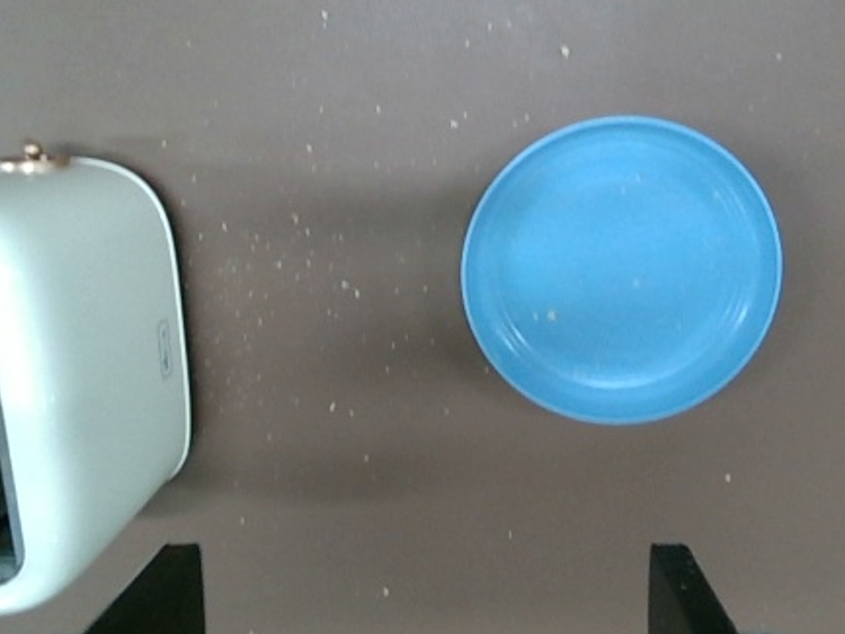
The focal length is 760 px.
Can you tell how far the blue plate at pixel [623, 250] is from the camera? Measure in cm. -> 48.5 centimetres.
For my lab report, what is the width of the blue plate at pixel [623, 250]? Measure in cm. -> 19.8 centimetres.
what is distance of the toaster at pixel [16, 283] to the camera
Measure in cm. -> 35.1 centimetres.
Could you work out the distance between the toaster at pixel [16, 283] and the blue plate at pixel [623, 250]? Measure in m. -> 0.338 metres.
